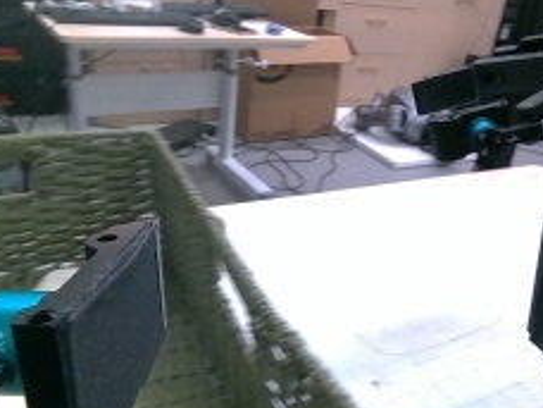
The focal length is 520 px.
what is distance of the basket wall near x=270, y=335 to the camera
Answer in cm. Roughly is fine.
23 cm
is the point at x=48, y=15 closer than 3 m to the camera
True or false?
True
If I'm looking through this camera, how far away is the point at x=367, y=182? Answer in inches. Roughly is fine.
93 in
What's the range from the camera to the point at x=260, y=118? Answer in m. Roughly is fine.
2.64 m
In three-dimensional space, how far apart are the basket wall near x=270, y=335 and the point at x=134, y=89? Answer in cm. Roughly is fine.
187 cm
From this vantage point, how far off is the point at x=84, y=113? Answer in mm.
1884 mm
